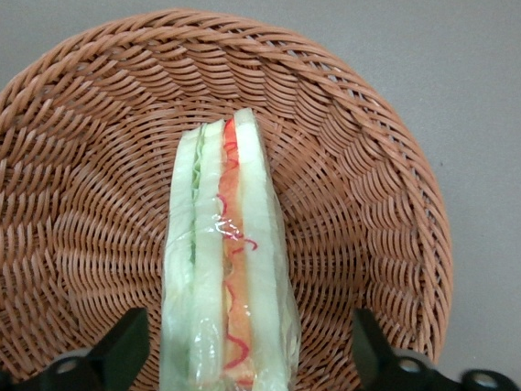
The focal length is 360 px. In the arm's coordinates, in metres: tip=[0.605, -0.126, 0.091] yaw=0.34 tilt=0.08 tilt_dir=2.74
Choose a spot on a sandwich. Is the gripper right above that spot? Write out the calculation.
Sandwich: pixel (226, 269)
Where the gripper would land: (253, 314)
Error right in the picture ≈ -0.009 m
Error up in the picture ≈ 0.025 m
Picture right, in the arm's axes = (cos(yaw), sin(yaw)) = (cos(0.34), sin(0.34)) = (0.943, 0.333)
Picture up, in the arm's axes = (-sin(yaw), cos(yaw)) = (-0.333, 0.943)
Move = error right × picture right + error up × picture up = -0.009 × (0.943, 0.333) + 0.025 × (-0.333, 0.943) = (-0.017, 0.021) m
Goal = tip + move = (0.605, -0.126) + (-0.017, 0.021) = (0.588, -0.105) m
Length of the move = √((-0.017)² + 0.021²) = 0.027 m
Lined up (within 0.02 m)? 0.027 ≥ 0.02, so no
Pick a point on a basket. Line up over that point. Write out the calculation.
Basket: pixel (369, 196)
Where the gripper would land: (253, 314)
Error right in the picture ≈ 0.064 m
Error up in the picture ≈ 0.048 m
Picture right, in the arm's axes = (cos(yaw), sin(yaw)) = (cos(0.34), sin(0.34)) = (0.943, 0.333)
Picture up, in the arm's axes = (-sin(yaw), cos(yaw)) = (-0.333, 0.943)
Move = error right × picture right + error up × picture up = 0.064 × (0.943, 0.333) + 0.048 × (-0.333, 0.943) = (0.044, 0.067) m
Goal = tip + move = (0.605, -0.126) + (0.044, 0.067) = (0.649, -0.059) m
Length of the move = √(0.044² + 0.067²) = 0.080 m
Lined up to begin with (within 0.02 m)? 0.080 ≥ 0.02, so no
